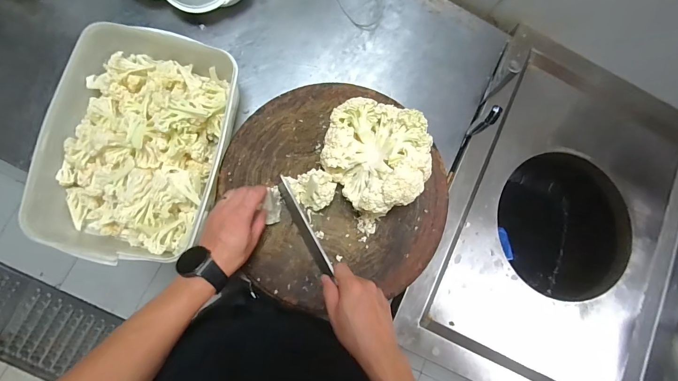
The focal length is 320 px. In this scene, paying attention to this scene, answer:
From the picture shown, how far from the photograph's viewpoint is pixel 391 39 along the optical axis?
2.418 ft

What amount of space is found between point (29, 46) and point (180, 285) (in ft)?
2.07

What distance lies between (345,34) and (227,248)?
0.56m

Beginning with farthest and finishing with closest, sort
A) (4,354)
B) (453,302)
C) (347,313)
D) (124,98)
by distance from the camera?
1. (4,354)
2. (453,302)
3. (124,98)
4. (347,313)

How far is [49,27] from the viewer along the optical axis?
2.115 feet

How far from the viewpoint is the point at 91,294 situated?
1.28 m

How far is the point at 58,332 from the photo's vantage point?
48.33 inches

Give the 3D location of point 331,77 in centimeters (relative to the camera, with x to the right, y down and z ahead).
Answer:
(-1.6, -25.1, 70.8)

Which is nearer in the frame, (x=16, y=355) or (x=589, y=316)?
(x=589, y=316)

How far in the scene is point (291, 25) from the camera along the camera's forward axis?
73.0 centimetres

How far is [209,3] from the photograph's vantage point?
0.64m

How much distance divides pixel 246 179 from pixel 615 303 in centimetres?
86.4

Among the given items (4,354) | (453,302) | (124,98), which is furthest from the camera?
(4,354)

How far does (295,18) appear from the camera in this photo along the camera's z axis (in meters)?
0.73

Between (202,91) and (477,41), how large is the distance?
642mm

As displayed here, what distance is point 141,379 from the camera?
13.87 inches

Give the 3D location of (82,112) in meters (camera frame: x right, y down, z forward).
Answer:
(-0.460, -0.139, 0.569)

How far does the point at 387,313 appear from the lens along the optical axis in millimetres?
421

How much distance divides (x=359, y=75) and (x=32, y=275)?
58.30 inches

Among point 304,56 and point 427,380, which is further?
point 427,380

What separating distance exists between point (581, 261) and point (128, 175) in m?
1.13

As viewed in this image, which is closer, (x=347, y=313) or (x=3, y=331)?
(x=347, y=313)

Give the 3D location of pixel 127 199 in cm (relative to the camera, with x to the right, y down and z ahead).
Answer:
(-35.1, 1.4, 52.7)
